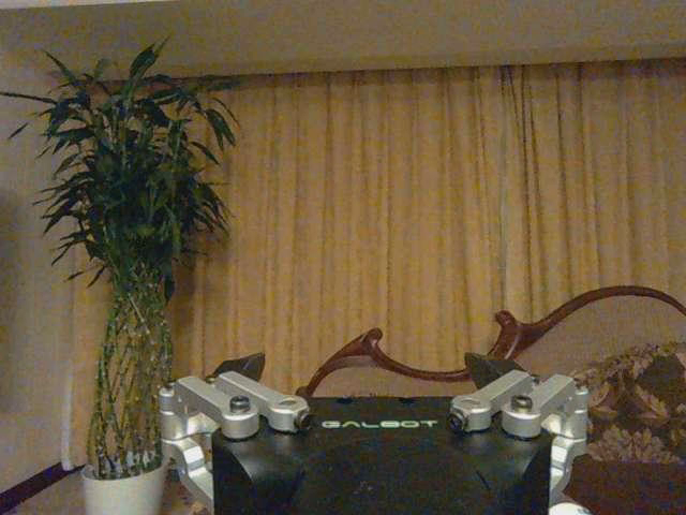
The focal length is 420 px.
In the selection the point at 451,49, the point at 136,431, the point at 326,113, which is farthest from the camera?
the point at 326,113

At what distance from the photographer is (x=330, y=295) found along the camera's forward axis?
2.40 m

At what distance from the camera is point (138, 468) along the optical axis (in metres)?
1.77

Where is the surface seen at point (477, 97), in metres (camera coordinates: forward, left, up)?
(2.391, -0.756, 0.944)

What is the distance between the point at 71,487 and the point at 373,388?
1805 millimetres

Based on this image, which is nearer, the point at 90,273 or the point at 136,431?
the point at 136,431

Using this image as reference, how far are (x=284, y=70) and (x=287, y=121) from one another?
293mm

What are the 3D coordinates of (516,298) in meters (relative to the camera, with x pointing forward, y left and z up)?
(2.294, -0.935, -0.197)

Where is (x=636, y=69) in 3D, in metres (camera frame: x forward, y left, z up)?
(2.366, -1.650, 1.095)

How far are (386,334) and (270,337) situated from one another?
66.2 cm

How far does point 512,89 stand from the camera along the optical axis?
2.40 m

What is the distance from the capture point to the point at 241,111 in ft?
8.20

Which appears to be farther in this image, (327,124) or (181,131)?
(327,124)

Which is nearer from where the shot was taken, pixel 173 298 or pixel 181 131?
pixel 181 131

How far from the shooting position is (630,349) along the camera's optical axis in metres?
1.53

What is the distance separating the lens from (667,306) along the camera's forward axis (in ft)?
5.73

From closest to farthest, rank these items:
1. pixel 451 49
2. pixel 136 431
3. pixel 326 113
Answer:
pixel 136 431
pixel 451 49
pixel 326 113

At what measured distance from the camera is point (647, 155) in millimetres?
2318

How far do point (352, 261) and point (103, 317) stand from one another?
4.757ft

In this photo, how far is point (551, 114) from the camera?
7.808 ft

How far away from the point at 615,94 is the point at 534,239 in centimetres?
95.8

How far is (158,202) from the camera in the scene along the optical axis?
1744 millimetres

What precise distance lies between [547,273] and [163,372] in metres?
2.00
